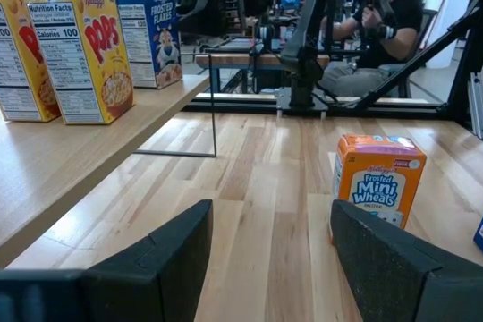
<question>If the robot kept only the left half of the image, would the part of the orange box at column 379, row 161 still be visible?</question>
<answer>No.</answer>
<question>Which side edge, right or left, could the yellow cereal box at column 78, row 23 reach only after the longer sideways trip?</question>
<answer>Right.</answer>
